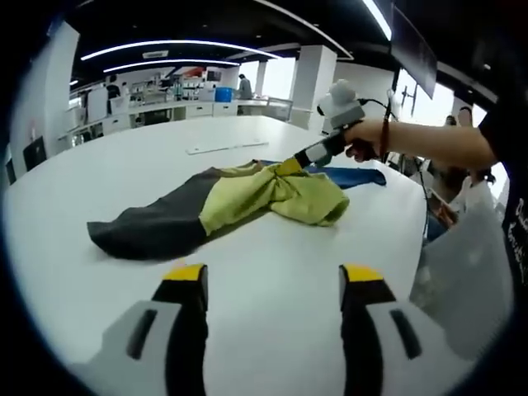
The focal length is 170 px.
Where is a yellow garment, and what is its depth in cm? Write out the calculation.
Pixel: (303, 197)
Edges: (206, 200), (341, 190)
Span in the image = √((341 - 206)² + (200 - 190)²) = 135 px
Physical span ≈ 22.4 cm
Distance = focal length · physical span / span in the image = 170 · 22.4 / 135 = 28.2 cm
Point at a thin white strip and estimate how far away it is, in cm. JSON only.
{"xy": [173, 61], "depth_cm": 401.0}
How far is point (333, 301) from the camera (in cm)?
15.9
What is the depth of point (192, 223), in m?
0.204
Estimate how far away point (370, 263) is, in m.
0.210
